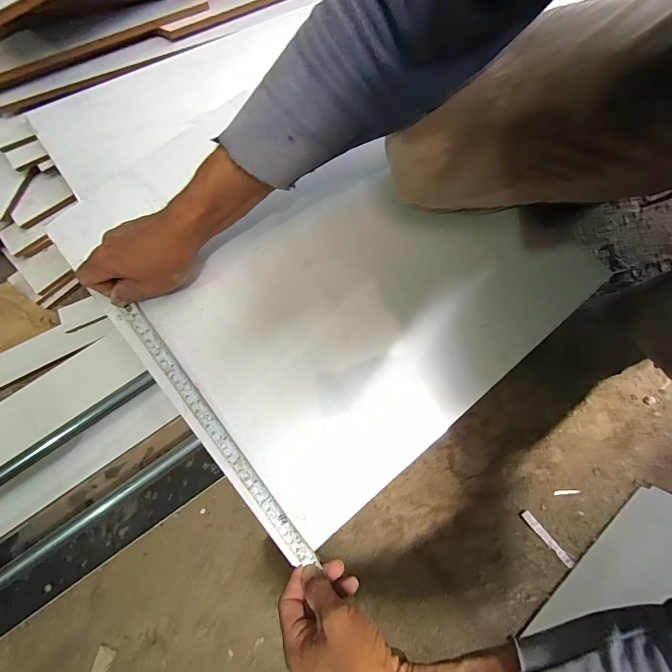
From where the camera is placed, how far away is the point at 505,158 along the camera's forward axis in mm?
314

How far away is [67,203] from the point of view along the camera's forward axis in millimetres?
495

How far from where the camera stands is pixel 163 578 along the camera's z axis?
0.460 m

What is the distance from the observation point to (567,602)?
0.436 metres

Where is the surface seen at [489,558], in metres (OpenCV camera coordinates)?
(0.208, 0.302, 0.470)

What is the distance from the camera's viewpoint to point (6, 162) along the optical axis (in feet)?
1.589

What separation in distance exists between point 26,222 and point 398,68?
0.531 meters

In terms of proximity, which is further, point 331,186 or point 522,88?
point 331,186

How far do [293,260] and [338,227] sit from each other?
0.071 metres

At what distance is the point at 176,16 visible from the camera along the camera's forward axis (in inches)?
18.04

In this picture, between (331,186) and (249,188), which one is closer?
(249,188)

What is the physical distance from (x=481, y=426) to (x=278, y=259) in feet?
1.198

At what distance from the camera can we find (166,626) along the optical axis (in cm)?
45.0

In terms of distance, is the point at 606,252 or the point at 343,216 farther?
the point at 606,252

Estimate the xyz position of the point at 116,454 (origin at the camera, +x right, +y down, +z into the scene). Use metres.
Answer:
(-0.282, 0.153, 0.443)

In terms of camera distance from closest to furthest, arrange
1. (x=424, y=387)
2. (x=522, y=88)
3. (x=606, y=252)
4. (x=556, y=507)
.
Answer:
(x=522, y=88), (x=424, y=387), (x=556, y=507), (x=606, y=252)

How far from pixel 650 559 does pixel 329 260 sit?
52.7 centimetres

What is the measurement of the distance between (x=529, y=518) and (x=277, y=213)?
1.745 ft

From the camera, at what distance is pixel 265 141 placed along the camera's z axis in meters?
0.289

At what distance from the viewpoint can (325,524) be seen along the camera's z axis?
360 mm

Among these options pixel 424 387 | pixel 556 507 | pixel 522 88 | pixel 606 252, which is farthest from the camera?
pixel 606 252

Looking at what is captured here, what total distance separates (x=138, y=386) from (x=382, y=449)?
29.2cm

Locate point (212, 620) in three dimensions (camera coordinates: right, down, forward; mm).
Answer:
(-162, 373, 453)
